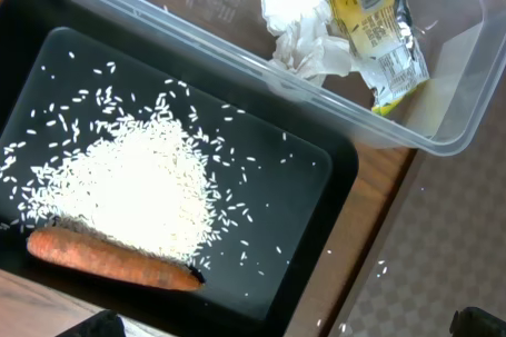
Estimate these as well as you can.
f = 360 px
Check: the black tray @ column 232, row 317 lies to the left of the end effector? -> yes
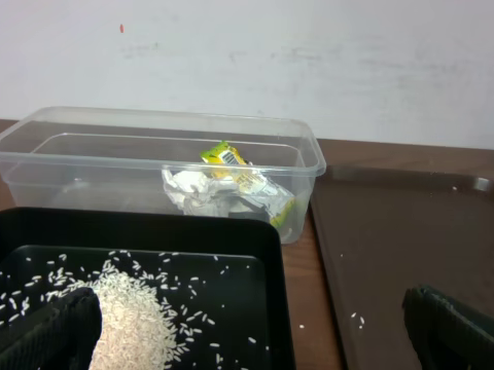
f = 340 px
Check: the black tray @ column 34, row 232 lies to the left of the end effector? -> yes
